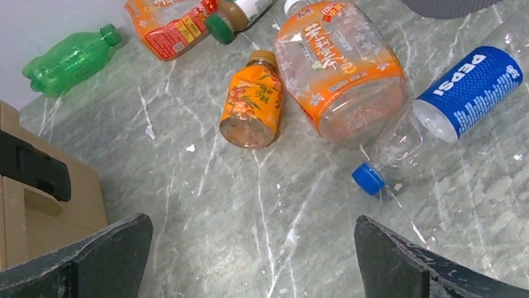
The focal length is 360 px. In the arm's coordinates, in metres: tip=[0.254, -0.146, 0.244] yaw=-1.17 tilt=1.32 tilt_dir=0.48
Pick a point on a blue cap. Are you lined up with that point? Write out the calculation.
Blue cap: pixel (366, 176)
Where the gripper would land if lowered straight down: (330, 289)
Gap right in the picture: about 0.046 m
Gap up in the picture: about 0.099 m
Picture right, in the arm's axes = (cos(yaw), sin(yaw)) = (cos(-1.17), sin(-1.17)) = (0.390, -0.921)
Picture up, in the arm's axes = (-sin(yaw), cos(yaw)) = (0.921, 0.390)
Move = gap right * picture right + gap up * picture up = 0.046 * (0.390, -0.921) + 0.099 * (0.921, 0.390) = (0.109, -0.004) m
Target = tip + move = (0.254, -0.146) + (0.109, -0.004) = (0.363, -0.150) m
Distance to move = sqrt(0.109^2 + (-0.004)^2) = 0.109 m
Lined up (within 0.02 m)? 0.109 >= 0.02, so no
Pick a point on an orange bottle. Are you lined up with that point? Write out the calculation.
Orange bottle: pixel (253, 101)
Where the gripper would land if lowered straight down: (330, 289)
Gap right in the picture: about -0.063 m
Gap up in the picture: about 0.191 m
Picture right, in the arm's axes = (cos(yaw), sin(yaw)) = (cos(-1.17), sin(-1.17)) = (0.390, -0.921)
Picture up, in the arm's axes = (-sin(yaw), cos(yaw)) = (0.921, 0.390)
Move = gap right * picture right + gap up * picture up = -0.063 * (0.390, -0.921) + 0.191 * (0.921, 0.390) = (0.151, 0.133) m
Target = tip + move = (0.254, -0.146) + (0.151, 0.133) = (0.405, -0.013) m
Distance to move = sqrt(0.151^2 + 0.133^2) = 0.201 m
Lined up (within 0.02 m)? 0.201 >= 0.02, so no
